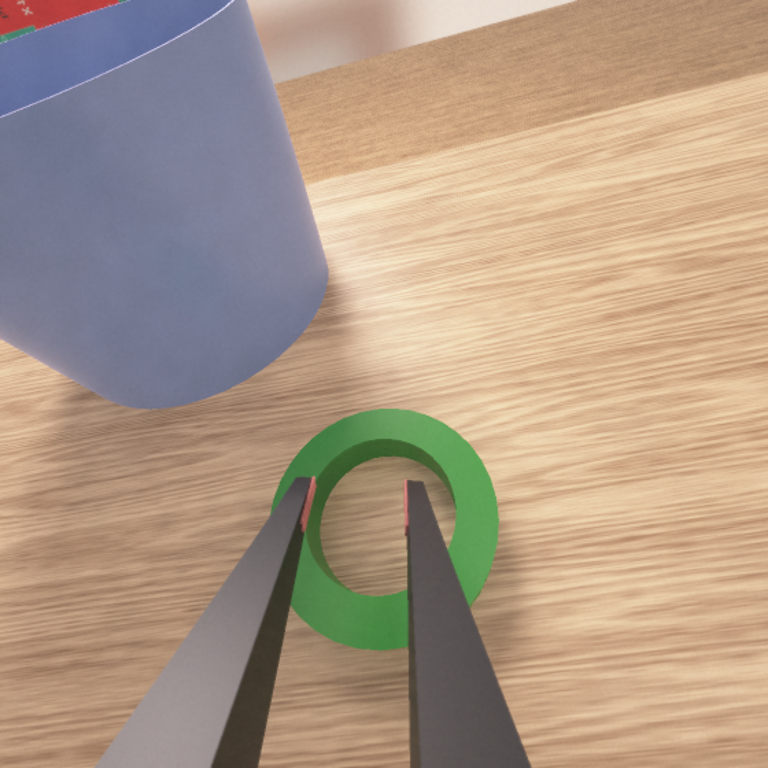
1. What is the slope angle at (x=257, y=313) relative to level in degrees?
86
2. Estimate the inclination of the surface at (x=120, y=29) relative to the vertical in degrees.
1
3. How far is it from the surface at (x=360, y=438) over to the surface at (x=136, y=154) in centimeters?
16.7
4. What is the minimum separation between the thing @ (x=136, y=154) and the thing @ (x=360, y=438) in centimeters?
9.2
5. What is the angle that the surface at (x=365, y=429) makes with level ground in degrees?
0
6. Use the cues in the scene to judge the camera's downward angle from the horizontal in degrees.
54
